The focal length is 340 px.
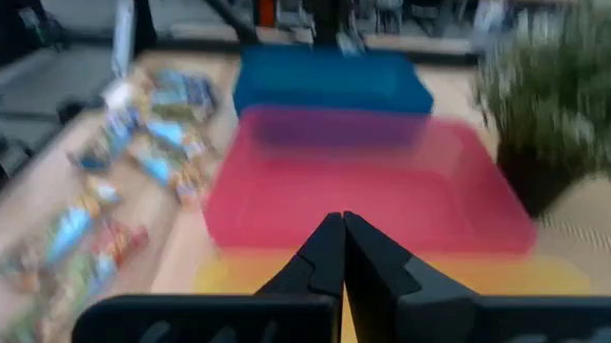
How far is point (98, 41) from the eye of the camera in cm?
68.4

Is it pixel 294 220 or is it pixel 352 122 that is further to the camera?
pixel 352 122

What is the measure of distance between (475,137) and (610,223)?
180 millimetres

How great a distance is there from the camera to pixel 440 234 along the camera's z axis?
0.338 meters

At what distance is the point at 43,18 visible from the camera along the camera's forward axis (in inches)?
26.79

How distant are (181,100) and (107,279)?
0.995ft

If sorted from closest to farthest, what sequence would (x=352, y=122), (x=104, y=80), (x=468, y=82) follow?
(x=352, y=122)
(x=104, y=80)
(x=468, y=82)

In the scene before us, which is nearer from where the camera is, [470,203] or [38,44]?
[470,203]

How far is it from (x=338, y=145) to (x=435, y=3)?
2.415m

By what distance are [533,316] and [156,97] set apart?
1.821 ft

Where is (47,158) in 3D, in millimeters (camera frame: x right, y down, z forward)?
(-302, -15, 395)

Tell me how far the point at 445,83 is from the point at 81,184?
61.7 cm

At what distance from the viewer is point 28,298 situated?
26.2cm

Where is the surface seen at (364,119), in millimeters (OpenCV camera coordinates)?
(70, -62, 401)

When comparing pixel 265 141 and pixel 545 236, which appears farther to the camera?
pixel 265 141

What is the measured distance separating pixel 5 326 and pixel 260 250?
18.8 cm

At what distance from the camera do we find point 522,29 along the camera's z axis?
279 millimetres

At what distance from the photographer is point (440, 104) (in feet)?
1.885

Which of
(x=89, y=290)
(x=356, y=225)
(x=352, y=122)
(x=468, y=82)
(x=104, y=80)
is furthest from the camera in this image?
(x=468, y=82)

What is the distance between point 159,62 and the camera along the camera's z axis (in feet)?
2.112

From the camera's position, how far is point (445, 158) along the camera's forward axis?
395mm

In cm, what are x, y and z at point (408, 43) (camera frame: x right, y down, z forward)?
(24.3, -30.3, 79.1)

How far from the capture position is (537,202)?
343 millimetres
